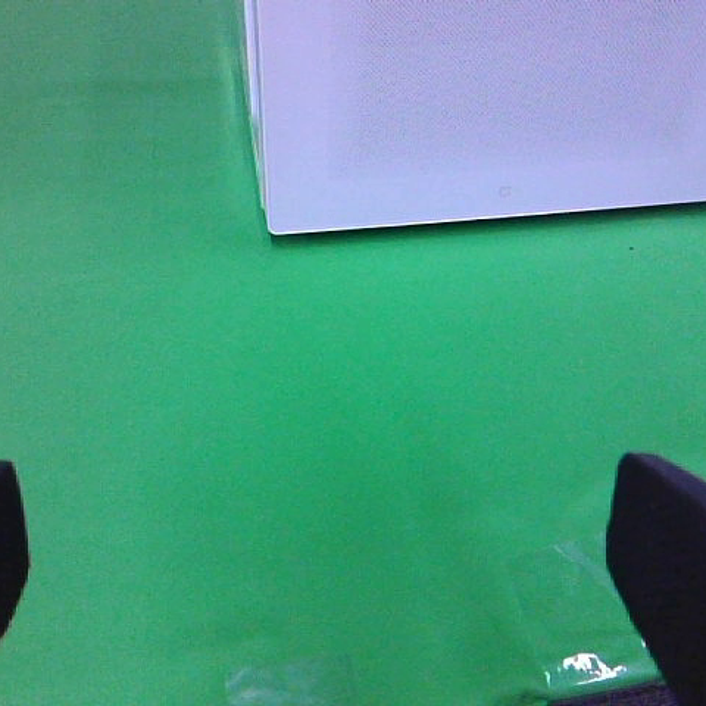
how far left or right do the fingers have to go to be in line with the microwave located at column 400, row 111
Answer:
57 millimeters right
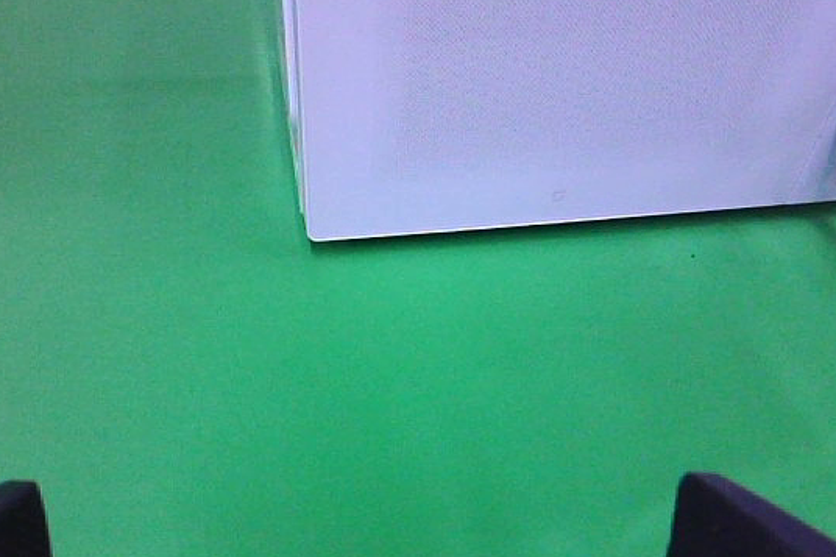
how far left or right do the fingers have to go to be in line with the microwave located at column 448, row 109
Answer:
57 millimeters right
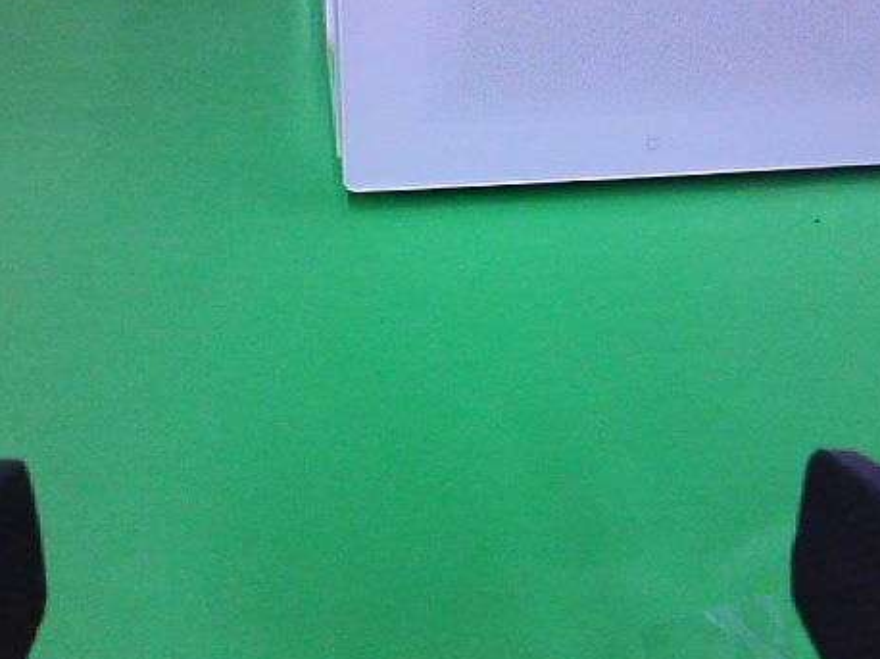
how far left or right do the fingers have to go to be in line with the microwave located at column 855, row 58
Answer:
225 millimeters right
